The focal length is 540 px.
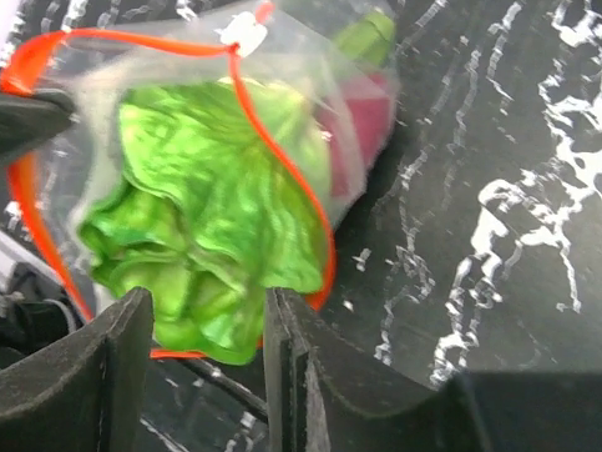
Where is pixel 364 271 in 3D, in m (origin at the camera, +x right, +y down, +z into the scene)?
(0.044, 0.033, 0.394)

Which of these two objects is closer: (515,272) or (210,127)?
(210,127)

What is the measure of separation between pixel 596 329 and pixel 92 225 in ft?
0.944

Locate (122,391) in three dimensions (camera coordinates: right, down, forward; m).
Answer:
(-0.039, 0.036, 0.114)

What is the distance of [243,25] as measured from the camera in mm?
224

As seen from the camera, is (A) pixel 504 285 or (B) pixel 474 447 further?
(A) pixel 504 285

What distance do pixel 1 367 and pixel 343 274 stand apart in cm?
27.5

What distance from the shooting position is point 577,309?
0.338 meters

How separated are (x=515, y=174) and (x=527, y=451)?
35.2 cm

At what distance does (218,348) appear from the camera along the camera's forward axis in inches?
9.61

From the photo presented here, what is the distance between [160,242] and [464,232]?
22.4 cm

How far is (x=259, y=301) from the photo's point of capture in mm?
229

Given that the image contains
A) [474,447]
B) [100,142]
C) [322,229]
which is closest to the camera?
[474,447]

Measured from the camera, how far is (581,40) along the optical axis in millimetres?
357

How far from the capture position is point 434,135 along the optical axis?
1.266ft

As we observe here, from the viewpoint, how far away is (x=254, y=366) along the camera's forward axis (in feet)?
1.372

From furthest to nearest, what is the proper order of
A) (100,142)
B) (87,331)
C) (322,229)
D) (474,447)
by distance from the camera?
(322,229) → (100,142) → (87,331) → (474,447)

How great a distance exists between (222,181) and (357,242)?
19.8cm

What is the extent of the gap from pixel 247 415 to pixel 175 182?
0.883 ft

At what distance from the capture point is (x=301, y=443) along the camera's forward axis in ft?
0.319

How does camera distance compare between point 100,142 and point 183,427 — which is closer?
point 100,142

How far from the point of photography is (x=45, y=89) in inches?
7.41

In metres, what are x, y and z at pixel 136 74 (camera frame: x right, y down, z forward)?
(-0.066, -0.061, 0.211)
